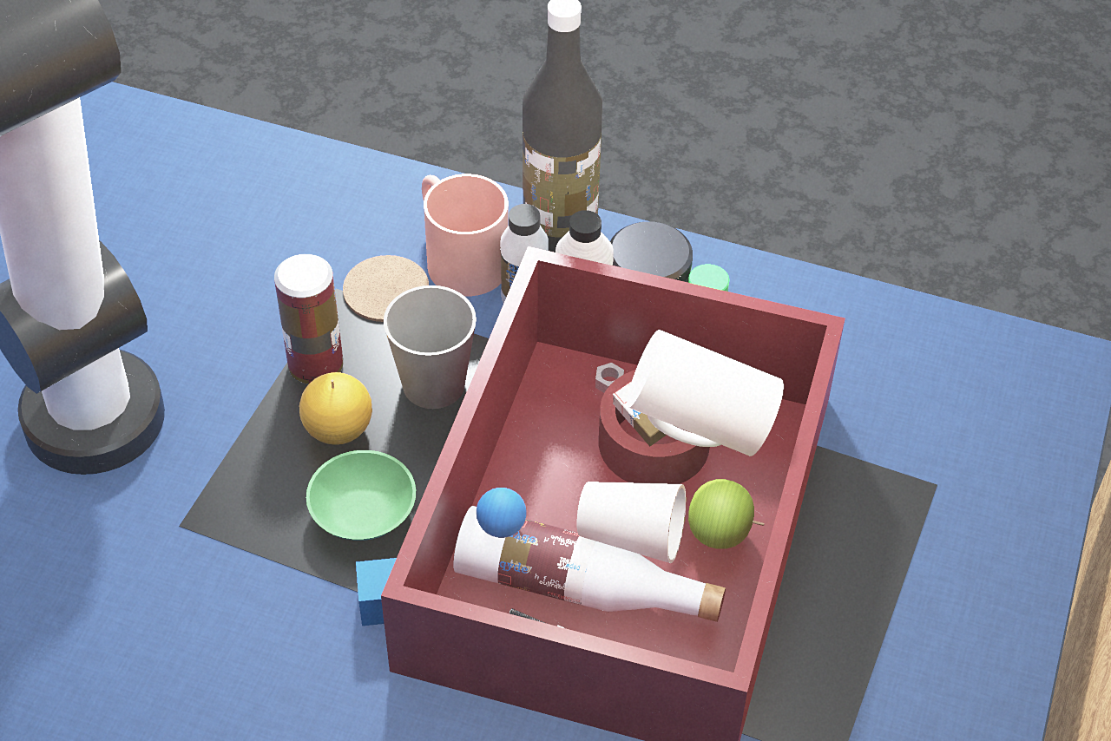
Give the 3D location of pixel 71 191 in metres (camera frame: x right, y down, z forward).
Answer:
(-0.373, -0.138, 1.420)

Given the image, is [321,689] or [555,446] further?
[555,446]

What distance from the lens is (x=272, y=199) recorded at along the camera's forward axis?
6.303 ft

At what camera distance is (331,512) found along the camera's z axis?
5.457 ft

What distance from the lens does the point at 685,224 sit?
3.07 meters

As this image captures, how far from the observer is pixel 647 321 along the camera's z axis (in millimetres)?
1728

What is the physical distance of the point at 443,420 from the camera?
1738mm

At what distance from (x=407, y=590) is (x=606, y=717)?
0.20 metres

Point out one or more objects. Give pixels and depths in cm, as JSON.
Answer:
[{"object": "coaster", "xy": [380, 284], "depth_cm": 184.1}, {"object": "nut", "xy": [607, 372], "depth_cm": 176.6}]

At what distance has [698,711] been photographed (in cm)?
146.6

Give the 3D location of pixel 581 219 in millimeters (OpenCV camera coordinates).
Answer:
(24, -141, 1724)

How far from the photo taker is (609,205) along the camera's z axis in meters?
3.09

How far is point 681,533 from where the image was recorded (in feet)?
5.22

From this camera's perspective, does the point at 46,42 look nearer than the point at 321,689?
Yes

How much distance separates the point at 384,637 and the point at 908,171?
5.988 feet

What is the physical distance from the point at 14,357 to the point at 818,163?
1.84 meters

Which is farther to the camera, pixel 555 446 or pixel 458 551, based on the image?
pixel 555 446

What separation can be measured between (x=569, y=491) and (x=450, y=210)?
339mm
